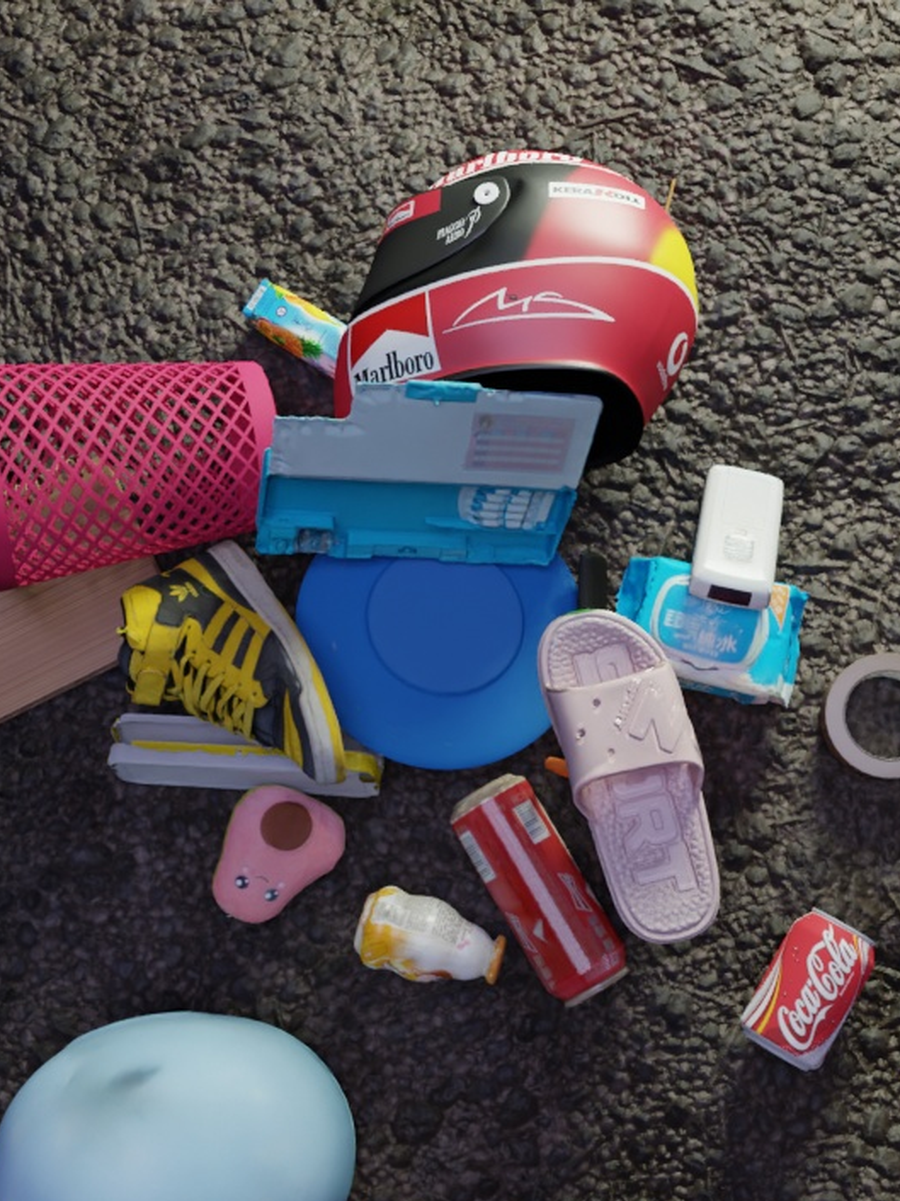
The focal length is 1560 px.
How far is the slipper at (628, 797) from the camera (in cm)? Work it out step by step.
Edges: (586, 608), (686, 939)
Actual size across the view: about 23.8 cm
Size in pixels = sqrt((686 - 586)^2 + (939 - 608)^2) = 346 px
Depth = focal length * actual size / size in pixels = 1560 * 23.8 / 346 = 107.3 cm
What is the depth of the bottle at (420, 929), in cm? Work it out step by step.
Edges: (359, 919), (502, 964)
Actual size across the view: about 11.2 cm
Size in pixels = sqrt((502 - 359)^2 + (964 - 919)^2) = 150 px
Depth = focal length * actual size / size in pixels = 1560 * 11.2 / 150 = 116.5 cm
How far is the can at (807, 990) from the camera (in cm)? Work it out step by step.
Edges: (847, 924), (773, 1054)
Actual size across the view: about 10.8 cm
Size in pixels = sqrt((847 - 773)^2 + (1054 - 924)^2) = 150 px
Depth = focal length * actual size / size in pixels = 1560 * 10.8 / 150 = 112.3 cm
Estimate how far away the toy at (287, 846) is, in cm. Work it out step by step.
Edges: (262, 785), (261, 923)
Actual size across the view: about 10.5 cm
Size in pixels = sqrt((262 - 261)^2 + (923 - 785)^2) = 138 px
Depth = focal length * actual size / size in pixels = 1560 * 10.5 / 138 = 118.7 cm
